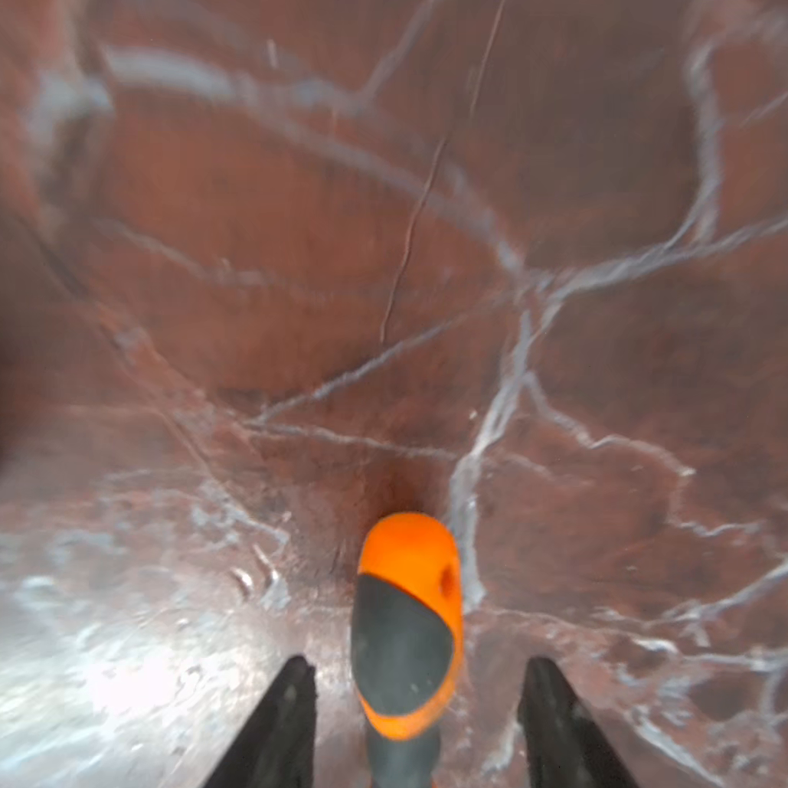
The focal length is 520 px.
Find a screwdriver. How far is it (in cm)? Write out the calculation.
Location: (409, 578)
Edges: (353, 676), (456, 676)
Apparent span = 456 - 353 = 103 px
True span ≈ 2.2 cm
Distance = focal length · true span / apparent span = 520 · 2.2 / 103 = 11.1 cm
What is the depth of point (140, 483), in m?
0.113
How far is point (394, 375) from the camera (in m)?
0.121
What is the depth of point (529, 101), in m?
0.114
